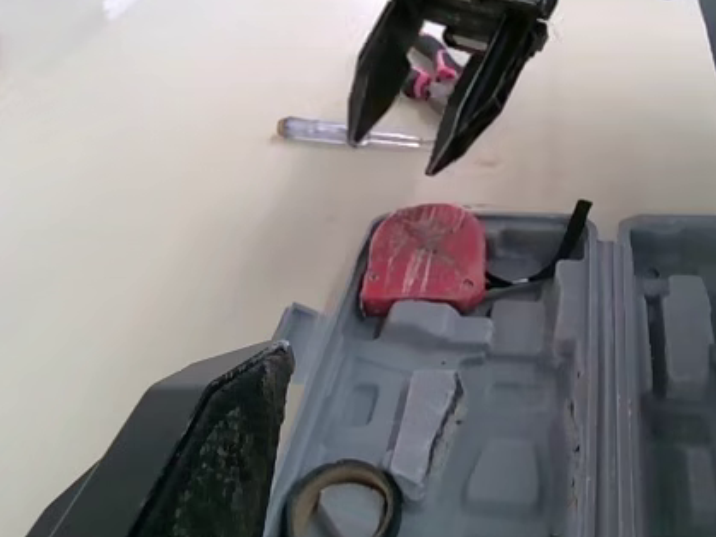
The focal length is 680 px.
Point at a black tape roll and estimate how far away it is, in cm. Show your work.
Pixel: (301, 503)
Endpoints: (283, 530), (401, 495)
Size in the image = √((401 - 283)² + (530 - 495)²) = 123 px
Actual size ≈ 4.5 cm
Distance = focal length × actual size / size in the image = 680 × 4.5 / 123 = 24.9 cm
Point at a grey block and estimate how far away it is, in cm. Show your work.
Pixel: (433, 395)
Endpoints: (398, 426), (439, 437)
Size in the image = √((439 - 398)² + (437 - 426)²) = 42 px
Actual size ≈ 1.7 cm
Distance = focal length × actual size / size in the image = 680 × 1.7 / 42 = 27.5 cm
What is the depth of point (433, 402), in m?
0.280
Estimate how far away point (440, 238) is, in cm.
35.0
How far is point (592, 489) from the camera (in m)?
0.239
